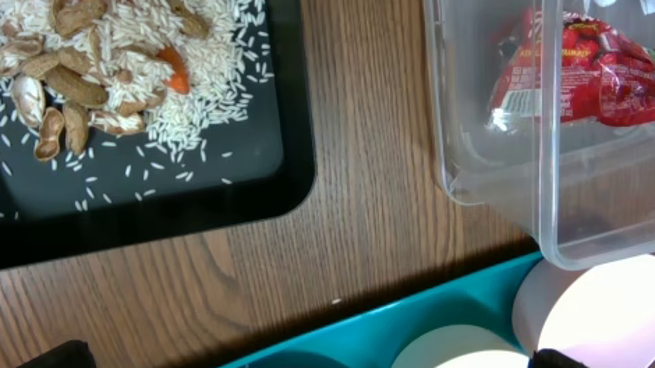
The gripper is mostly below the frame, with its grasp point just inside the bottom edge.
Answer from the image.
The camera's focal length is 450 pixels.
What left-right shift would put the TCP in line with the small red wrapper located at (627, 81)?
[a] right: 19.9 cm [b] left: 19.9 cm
[a]
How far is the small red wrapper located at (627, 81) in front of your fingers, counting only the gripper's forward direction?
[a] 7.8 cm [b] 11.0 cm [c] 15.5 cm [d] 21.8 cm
[d]
